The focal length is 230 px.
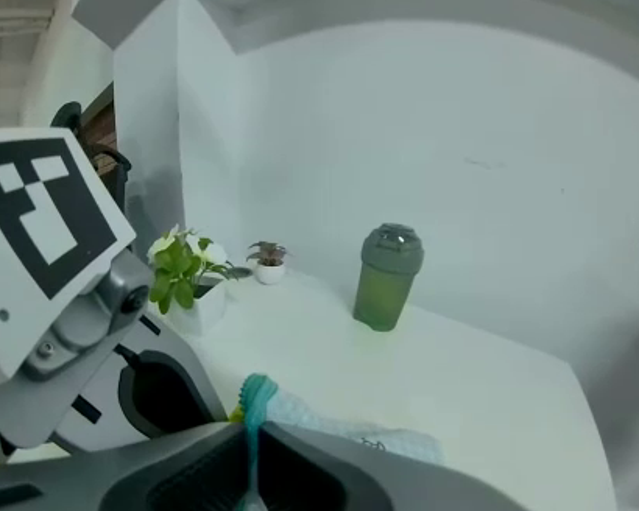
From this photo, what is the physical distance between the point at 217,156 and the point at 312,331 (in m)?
0.52

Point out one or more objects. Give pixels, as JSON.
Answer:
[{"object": "pencil pouch", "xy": [385, 440]}]

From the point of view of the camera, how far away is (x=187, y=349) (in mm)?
124

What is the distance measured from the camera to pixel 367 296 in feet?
1.17

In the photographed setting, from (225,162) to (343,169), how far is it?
314 millimetres

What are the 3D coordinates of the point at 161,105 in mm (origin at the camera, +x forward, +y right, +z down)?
(475, -360, -400)

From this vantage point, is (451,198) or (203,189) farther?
(203,189)

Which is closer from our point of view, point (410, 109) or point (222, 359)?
point (222, 359)

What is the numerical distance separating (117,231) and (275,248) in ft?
1.21

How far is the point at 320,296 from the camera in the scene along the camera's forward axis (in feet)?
1.46

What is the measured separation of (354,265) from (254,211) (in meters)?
0.32

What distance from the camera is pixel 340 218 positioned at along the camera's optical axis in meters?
0.57

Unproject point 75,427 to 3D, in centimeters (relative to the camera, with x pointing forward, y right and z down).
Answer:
(3.9, -8.2, 5.7)

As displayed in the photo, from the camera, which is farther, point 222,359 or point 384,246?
point 384,246

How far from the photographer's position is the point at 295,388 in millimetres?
227

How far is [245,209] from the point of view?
67.7cm

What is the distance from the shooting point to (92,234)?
6.3 centimetres

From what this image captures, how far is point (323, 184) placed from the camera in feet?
1.86
